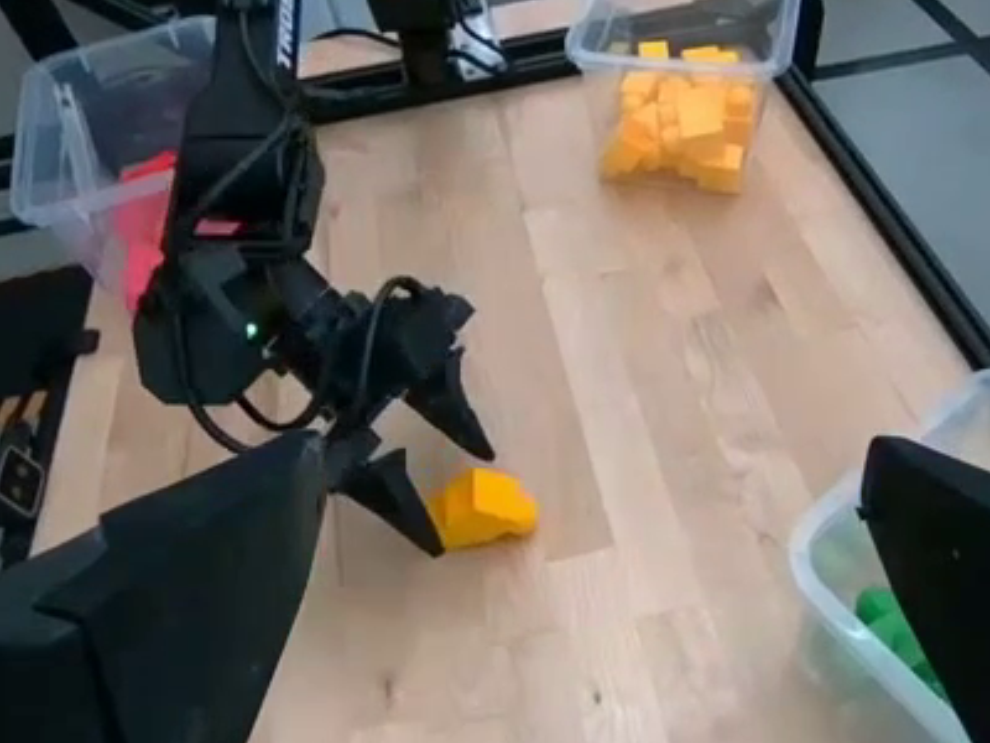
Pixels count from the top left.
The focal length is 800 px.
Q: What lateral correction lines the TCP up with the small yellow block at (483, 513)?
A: I'd say 40 millimetres to the left.
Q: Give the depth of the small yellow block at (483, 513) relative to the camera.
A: Maybe 520 millimetres.
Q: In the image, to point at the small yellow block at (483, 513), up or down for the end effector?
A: Down, in the image.
